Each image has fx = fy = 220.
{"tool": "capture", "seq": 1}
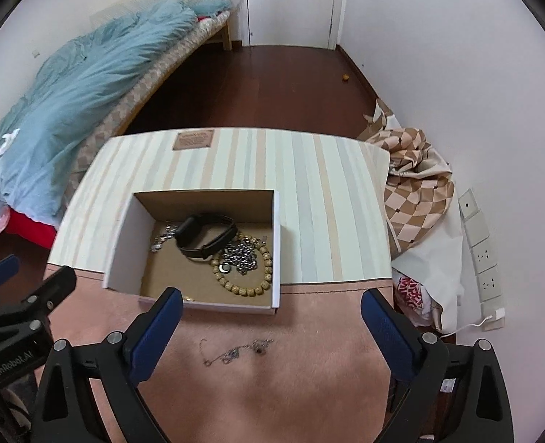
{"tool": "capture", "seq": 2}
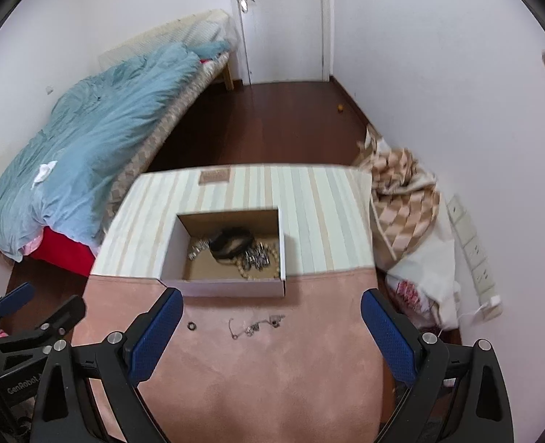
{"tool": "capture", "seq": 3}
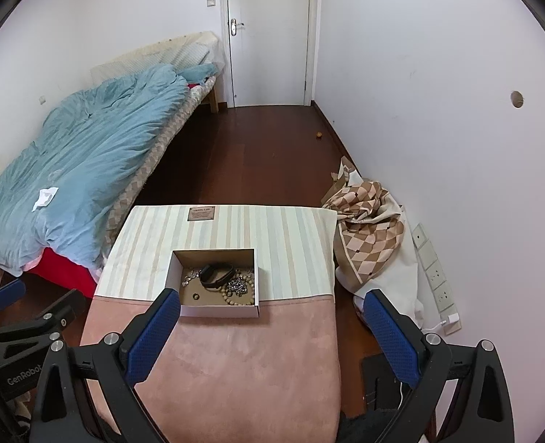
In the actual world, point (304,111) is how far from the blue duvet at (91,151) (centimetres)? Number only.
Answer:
208.4
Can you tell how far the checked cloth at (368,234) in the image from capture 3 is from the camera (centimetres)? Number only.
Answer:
85.2
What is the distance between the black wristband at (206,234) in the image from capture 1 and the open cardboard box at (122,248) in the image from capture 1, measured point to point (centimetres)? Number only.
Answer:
11.0
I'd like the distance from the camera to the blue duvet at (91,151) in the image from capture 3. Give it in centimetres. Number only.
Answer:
64.2
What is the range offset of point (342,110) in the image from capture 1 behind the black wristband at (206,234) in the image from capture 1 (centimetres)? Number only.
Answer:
87.9
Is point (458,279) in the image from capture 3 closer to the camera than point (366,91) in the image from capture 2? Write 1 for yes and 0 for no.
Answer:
1
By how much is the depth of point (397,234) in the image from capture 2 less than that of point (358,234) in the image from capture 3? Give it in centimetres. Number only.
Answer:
19.4
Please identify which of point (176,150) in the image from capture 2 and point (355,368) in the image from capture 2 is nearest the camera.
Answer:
point (355,368) in the image from capture 2
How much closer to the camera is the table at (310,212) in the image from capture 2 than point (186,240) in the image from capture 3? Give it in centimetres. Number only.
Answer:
11.0
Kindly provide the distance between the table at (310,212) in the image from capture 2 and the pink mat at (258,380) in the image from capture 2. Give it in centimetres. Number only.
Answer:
30.4
